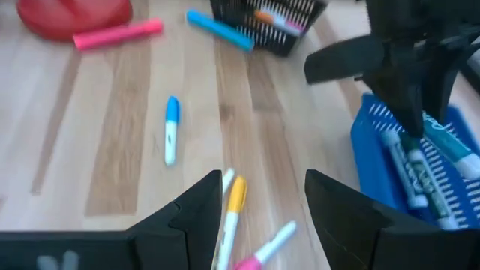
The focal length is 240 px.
Q: To avoid crossing, the arm entering from the image's right edge should take which object, the pink marker at 110,36 or the green marker at 439,207?
A: the green marker
Q: If the green marker at 439,207 drifted to the left in the image, would it gain clearance from the pink marker at 110,36?
A: no
